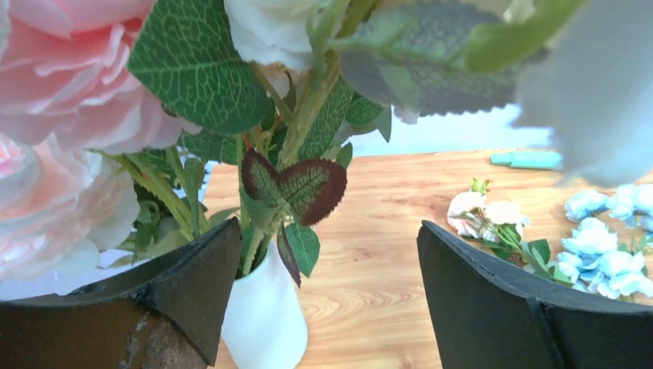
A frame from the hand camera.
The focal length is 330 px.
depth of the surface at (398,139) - 69 centimetres.
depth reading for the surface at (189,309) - 9 centimetres.
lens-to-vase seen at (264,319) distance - 32 centimetres.
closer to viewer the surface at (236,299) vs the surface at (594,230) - The surface at (236,299).
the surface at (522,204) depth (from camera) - 60 centimetres.
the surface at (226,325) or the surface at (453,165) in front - The surface at (226,325).
